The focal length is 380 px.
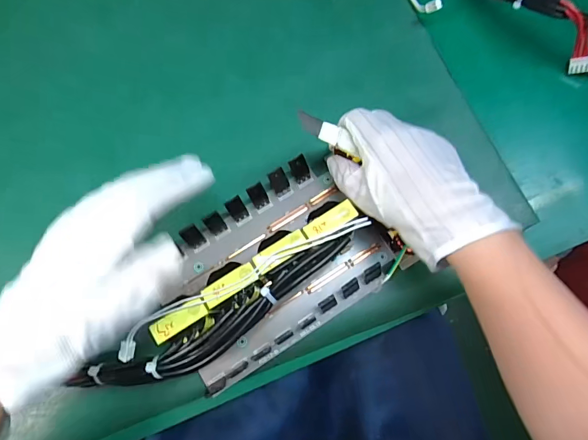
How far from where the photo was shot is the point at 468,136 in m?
0.383

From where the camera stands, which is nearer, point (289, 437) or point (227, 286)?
point (227, 286)

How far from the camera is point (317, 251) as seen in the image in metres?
0.297

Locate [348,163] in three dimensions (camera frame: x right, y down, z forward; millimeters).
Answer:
(45, -47, 313)

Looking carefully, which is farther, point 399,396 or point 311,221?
point 399,396

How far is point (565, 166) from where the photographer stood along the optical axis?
37.0 centimetres

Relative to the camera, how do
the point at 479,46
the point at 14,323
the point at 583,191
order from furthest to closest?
the point at 479,46
the point at 583,191
the point at 14,323

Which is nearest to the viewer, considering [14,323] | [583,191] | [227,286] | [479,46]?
[14,323]

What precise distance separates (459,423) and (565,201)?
0.833ft

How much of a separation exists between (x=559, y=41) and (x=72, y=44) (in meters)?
0.489

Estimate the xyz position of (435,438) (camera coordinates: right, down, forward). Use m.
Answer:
(0.150, 0.233, 0.405)

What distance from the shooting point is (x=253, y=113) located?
0.392 metres

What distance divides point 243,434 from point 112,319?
0.238m

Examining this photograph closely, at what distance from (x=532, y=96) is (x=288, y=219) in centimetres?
27.7

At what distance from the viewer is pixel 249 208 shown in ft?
1.180

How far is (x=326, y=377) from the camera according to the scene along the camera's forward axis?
0.395m

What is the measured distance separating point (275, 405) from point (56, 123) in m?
0.362

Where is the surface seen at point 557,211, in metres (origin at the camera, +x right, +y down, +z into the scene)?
(0.243, -0.008, 0.351)

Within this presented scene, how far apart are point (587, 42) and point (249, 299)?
391 mm

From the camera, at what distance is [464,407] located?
41.0 cm

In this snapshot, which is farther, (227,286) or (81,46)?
(81,46)

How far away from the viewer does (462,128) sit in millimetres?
384

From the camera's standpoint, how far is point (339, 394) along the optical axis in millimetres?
406
